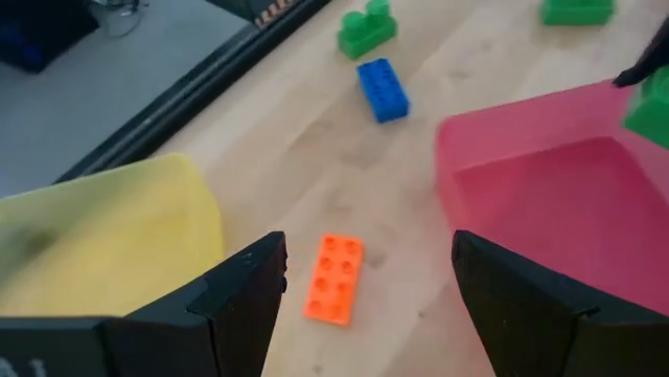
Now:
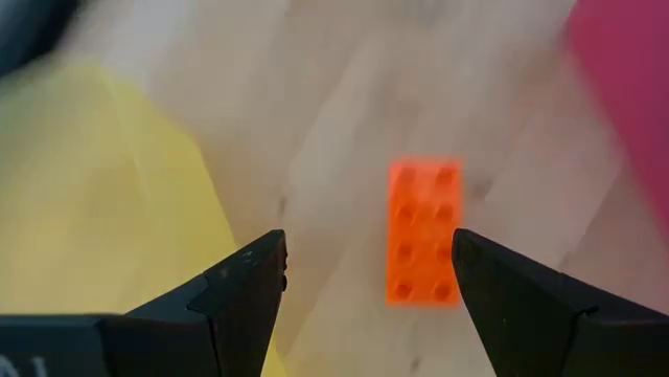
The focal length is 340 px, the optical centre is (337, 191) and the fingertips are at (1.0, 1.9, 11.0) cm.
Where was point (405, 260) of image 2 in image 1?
[319, 286]
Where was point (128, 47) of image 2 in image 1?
[201, 150]
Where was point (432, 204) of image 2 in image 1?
[340, 259]
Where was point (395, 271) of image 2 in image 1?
[312, 293]
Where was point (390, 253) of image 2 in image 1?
[311, 281]
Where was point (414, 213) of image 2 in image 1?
[329, 262]
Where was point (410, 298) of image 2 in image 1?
[317, 310]
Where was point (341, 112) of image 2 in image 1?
[305, 205]
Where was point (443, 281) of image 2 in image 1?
[339, 303]
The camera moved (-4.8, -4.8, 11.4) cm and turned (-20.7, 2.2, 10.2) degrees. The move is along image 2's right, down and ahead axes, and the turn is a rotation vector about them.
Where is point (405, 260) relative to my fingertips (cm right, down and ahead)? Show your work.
In image 1: (319, 286)
Lens distortion: small
With the camera's turn undone = (319, 286) rotated by (20.7, -2.2, -10.2) degrees = (312, 164)
Disparity in y = 164 − 260 = -96 px
Pixels from centre = 164 − 191 = -27 px
Depth = (focal length × move down − pixels from centre × move ahead) / disparity = (340 × (-4.8) − (-27) × 11.4) / (-96) = (-1632 − (-307.8)) / (-96) = -1324.2 / (-96) = 13.8 cm
Right of the camera = (x − centre x) × depth / focal length = (405 − 337) × 13.8 / 340 = 2.8 cm
Down from the camera = (y − centre y) × depth / focal length = (260 − 191) × 13.8 / 340 = 2.8 cm
From the fingertips = (right, down, depth) − fingertips = (2.8, 2.8, 13.8) − (1.0, 1.9, 11.0) = (1.8, 0.9, 2.8) cm
Between the fingers? no
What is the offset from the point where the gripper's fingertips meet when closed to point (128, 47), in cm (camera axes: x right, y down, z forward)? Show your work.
In image 1: (201, 150)
Lens distortion: small, but there's too little parallax to triangulate reliably
Depth by eye ≈ 19.7 cm
Right of the camera ≈ -12.3 cm
Down from the camera ≈ -8.5 cm
From the fingertips = (right, down, depth) − fingertips = (-12.3, -8.5, 19.7) − (1.0, 1.9, 11.0) = (-13.3, -10.4, 8.7) cm
Between the fingers? no
